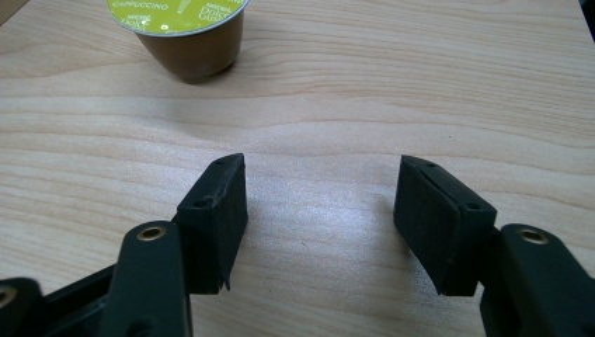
Q: is the camera less than 5 cm away from pixel (80, 240)
True or false?
A: false
Q: Find out if pixel (218, 73) is farther than 10 cm from the camera
True or false?
A: true
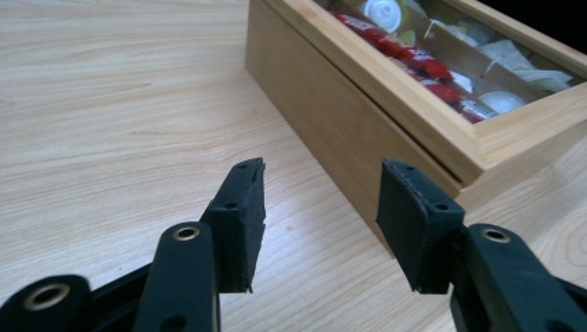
Q: is the camera less than 50 cm away from pixel (162, 130)
True or false?
A: true
Q: Find out if pixel (179, 118) is farther than 41 cm from the camera
True or false?
A: false
